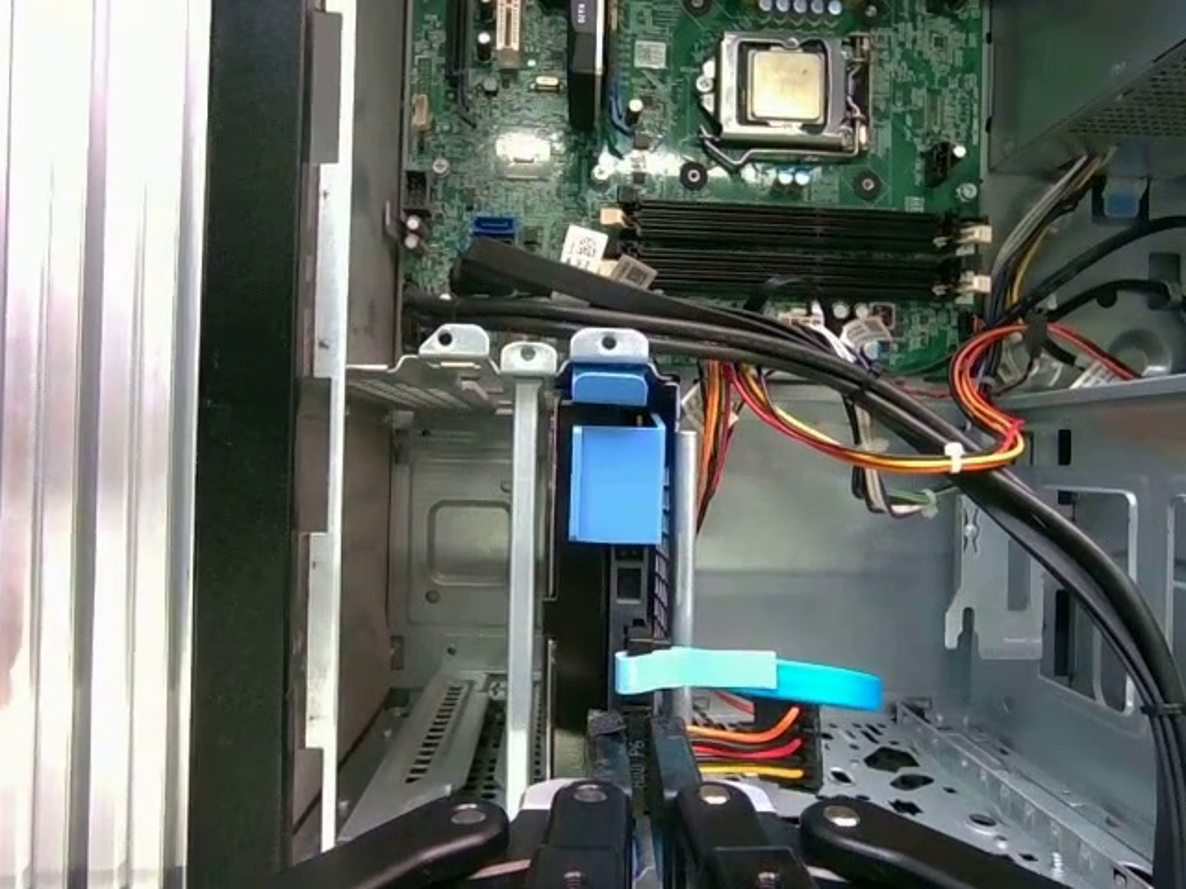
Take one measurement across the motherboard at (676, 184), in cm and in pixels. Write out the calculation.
Real size ≈ 24.2 cm
Endpoints: (406, 184), (977, 184)
Apparent size = 977 - 406 = 571 px
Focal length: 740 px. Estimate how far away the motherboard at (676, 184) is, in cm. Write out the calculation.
Depth = focal length × real size / apparent size = 740 × 24.2 / 571 = 31.4 cm
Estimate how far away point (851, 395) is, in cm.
25.0
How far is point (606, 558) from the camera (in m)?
0.168
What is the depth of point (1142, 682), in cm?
19.6
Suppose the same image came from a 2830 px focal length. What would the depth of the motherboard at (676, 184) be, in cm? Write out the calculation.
Depth = focal length × real size / apparent size = 2830 × 24.2 / 571 = 119.9 cm
